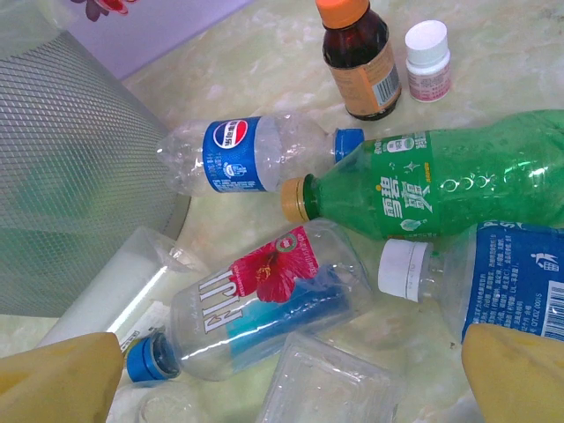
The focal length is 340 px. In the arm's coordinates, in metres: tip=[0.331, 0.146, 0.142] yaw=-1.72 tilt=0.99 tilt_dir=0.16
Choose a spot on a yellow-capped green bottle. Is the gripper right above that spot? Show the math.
Yellow-capped green bottle: pixel (432, 182)
Spot straight below the gripper: (363, 364)
Gap right in the image ≈ 0.047 m
Gap up in the image ≈ 0.080 m
Image right, in the arm's axes = (cos(yaw), sin(yaw)) = (cos(-1.72), sin(-1.72)) = (-0.149, -0.989)
Image up, in the arm's axes = (-sin(yaw), cos(yaw)) = (0.989, -0.149)
Move = gap right * image right + gap up * image up = 0.047 * (-0.149, -0.989) + 0.080 * (0.989, -0.149) = (0.072, -0.058) m
Goal = tip + move = (0.331, 0.146) + (0.072, -0.058) = (0.403, 0.088) m
Length of the move = sqrt(0.072^2 + (-0.058)^2) = 0.092 m
Lined up (within 0.02 m)? 0.092 >= 0.02, so no
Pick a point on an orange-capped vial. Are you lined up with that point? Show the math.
Orange-capped vial: pixel (357, 48)
Spot straight below the gripper: (363, 364)
Gap right in the image ≈ 0.024 m
Gap up in the image ≈ 0.177 m
Image right, in the arm's axes = (cos(yaw), sin(yaw)) = (cos(-1.72), sin(-1.72)) = (-0.149, -0.989)
Image up, in the arm's axes = (-sin(yaw), cos(yaw)) = (0.989, -0.149)
Move = gap right * image right + gap up * image up = 0.024 * (-0.149, -0.989) + 0.177 * (0.989, -0.149) = (0.171, -0.050) m
Goal = tip + move = (0.331, 0.146) + (0.171, -0.050) = (0.502, 0.096) m
Length of the move = sqrt(0.171^2 + (-0.050)^2) = 0.178 m
Lined up (within 0.02 m)? 0.178 >= 0.02, so no
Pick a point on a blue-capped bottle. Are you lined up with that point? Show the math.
Blue-capped bottle: pixel (248, 153)
Spot straight below the gripper: (363, 364)
Gap right in the image ≈ -0.062 m
Gap up in the image ≈ 0.135 m
Image right, in the arm's axes = (cos(yaw), sin(yaw)) = (cos(-1.72), sin(-1.72)) = (-0.149, -0.989)
Image up, in the arm's axes = (-sin(yaw), cos(yaw)) = (0.989, -0.149)
Move = gap right * image right + gap up * image up = -0.062 * (-0.149, -0.989) + 0.135 * (0.989, -0.149) = (0.143, 0.041) m
Goal = tip + move = (0.331, 0.146) + (0.143, 0.041) = (0.474, 0.187) m
Length of the move = sqrt(0.143^2 + 0.041^2) = 0.149 m
Lined up (within 0.02 m)? 0.149 >= 0.02, so no
